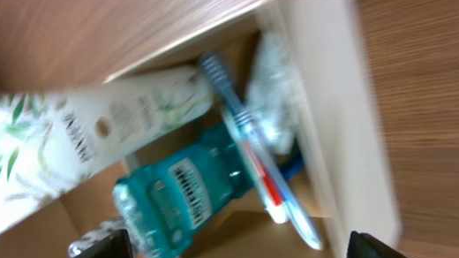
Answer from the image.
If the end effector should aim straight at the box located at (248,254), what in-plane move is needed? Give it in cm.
0.1 centimetres to the right; 13.1 centimetres down.
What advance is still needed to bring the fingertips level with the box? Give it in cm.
Around 11.9 centimetres.
